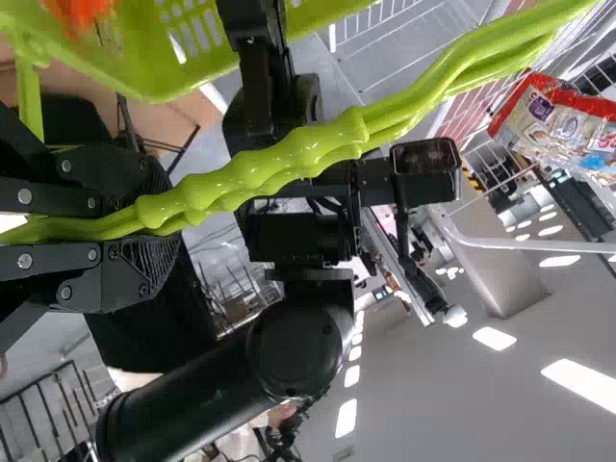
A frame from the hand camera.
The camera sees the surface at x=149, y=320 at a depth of 120.9 centimeters.
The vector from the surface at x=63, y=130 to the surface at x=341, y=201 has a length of 119.7 centimeters.
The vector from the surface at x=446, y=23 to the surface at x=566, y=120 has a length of 33.0 centimeters.
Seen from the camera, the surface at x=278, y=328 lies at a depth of 31.3 centimeters.
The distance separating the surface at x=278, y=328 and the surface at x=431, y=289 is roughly 232.3 centimeters.
